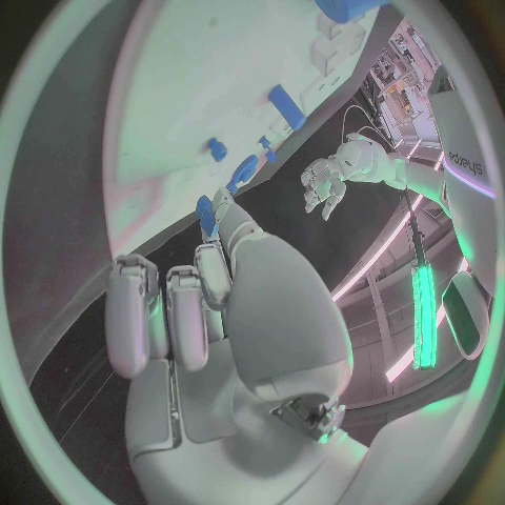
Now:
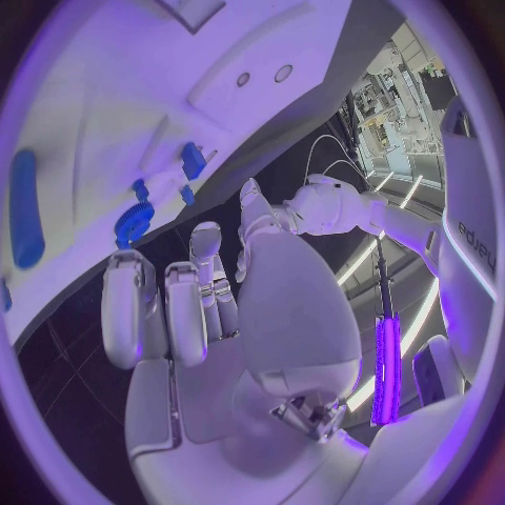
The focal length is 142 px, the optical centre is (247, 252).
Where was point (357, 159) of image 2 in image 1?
[381, 127]
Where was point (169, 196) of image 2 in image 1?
[259, 154]
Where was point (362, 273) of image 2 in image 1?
[397, 247]
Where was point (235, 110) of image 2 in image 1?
[310, 99]
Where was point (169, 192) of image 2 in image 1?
[262, 150]
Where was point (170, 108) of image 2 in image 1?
[294, 96]
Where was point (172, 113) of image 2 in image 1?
[293, 98]
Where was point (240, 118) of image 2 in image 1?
[310, 103]
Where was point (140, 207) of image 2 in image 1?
[253, 154]
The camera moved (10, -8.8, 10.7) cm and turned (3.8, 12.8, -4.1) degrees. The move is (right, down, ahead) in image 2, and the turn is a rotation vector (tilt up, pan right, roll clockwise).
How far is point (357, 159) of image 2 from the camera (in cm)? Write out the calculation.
In image 1: (381, 127)
Lens distortion: too large to triangulate
Estimated depth: about 50.2 cm
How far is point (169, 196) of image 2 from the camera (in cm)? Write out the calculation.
In image 1: (259, 154)
Lens distortion: too large to triangulate
Estimated depth: about 20.6 cm
